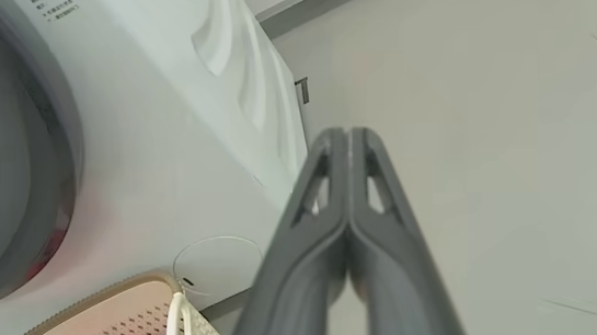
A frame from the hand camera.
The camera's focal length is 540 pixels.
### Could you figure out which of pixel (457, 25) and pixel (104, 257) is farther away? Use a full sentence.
In terms of distance to the camera, between pixel (457, 25) and pixel (104, 257) the larger belongs to pixel (457, 25).

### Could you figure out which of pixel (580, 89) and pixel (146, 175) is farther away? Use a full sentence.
In terms of distance to the camera, between pixel (580, 89) and pixel (146, 175) the larger belongs to pixel (580, 89).

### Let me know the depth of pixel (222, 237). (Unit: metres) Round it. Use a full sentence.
From the viewpoint of this photo, pixel (222, 237) is 0.64m away.

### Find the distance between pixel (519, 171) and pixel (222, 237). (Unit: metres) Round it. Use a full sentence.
A straight line from pixel (519, 171) to pixel (222, 237) would be 0.37m long.

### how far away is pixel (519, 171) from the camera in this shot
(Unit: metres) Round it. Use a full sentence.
The estimated depth of pixel (519, 171) from the camera is 0.65m.

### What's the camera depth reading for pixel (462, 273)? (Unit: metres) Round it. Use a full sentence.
The camera sees pixel (462, 273) at a depth of 0.60m.

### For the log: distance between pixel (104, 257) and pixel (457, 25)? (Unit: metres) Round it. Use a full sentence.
Pixel (104, 257) and pixel (457, 25) are 0.67m apart.

